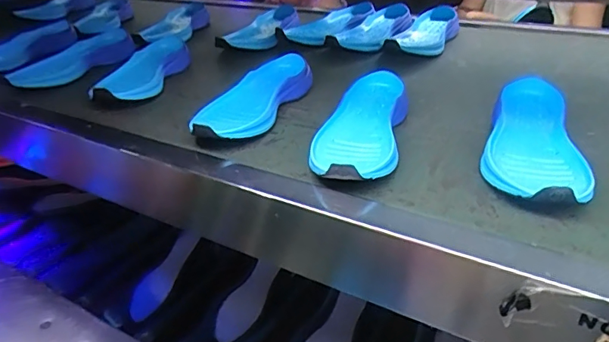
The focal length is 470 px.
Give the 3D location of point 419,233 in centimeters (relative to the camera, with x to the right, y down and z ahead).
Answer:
(10.1, 5.5, 41.8)

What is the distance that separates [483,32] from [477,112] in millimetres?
433

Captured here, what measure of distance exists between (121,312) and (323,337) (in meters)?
0.455

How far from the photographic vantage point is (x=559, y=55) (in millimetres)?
836

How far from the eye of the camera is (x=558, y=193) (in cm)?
40.8

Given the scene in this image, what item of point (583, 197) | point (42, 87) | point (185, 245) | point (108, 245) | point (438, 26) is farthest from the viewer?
point (108, 245)

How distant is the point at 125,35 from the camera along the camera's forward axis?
98.9 cm

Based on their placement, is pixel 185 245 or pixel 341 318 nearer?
pixel 341 318

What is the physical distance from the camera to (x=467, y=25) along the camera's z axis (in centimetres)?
101.8

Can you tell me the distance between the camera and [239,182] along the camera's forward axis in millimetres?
514

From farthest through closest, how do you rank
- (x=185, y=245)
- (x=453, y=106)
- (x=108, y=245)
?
1. (x=108, y=245)
2. (x=185, y=245)
3. (x=453, y=106)

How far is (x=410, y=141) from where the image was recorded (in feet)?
1.931

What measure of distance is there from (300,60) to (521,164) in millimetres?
389

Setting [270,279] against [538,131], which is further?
[270,279]

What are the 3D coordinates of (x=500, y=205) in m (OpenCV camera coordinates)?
(0.191, 0.033, 0.461)

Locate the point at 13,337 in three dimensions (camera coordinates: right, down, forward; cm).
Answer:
(-56.6, 32.4, 92.2)

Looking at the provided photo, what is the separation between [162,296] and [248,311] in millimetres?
202

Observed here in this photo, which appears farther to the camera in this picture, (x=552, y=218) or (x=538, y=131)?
(x=538, y=131)

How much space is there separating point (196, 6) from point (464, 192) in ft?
3.274

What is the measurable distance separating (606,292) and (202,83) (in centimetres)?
69.7

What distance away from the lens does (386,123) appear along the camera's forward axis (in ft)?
1.926

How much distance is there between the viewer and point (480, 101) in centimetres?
67.3

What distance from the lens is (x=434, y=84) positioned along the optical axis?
0.750 meters
